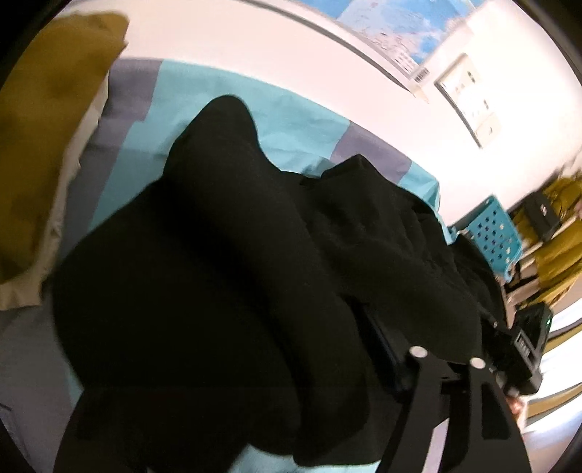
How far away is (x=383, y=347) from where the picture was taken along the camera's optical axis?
8.1cm

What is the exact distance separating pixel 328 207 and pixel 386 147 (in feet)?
0.816

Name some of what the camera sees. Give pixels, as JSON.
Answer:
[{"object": "olive garment", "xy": [47, 146]}, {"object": "large black garment", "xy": [226, 276]}]

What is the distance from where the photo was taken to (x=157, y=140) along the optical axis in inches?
5.95

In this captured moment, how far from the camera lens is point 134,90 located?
151 millimetres

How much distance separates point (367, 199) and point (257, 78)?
19.5cm

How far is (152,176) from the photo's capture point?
13.7 cm

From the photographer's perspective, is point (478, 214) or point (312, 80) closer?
point (312, 80)

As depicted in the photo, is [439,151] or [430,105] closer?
[430,105]

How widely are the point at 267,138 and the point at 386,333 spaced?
245 mm

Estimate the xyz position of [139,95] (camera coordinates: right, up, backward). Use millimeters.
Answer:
(-162, 166, -158)

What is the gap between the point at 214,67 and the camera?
7.04 inches

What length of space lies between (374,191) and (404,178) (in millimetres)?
273

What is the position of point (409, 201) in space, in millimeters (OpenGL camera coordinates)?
(148, 60, -248)

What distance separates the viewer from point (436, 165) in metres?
0.381

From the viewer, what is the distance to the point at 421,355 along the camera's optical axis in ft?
0.237

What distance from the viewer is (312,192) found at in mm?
174

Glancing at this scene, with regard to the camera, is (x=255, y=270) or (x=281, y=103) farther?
(x=281, y=103)
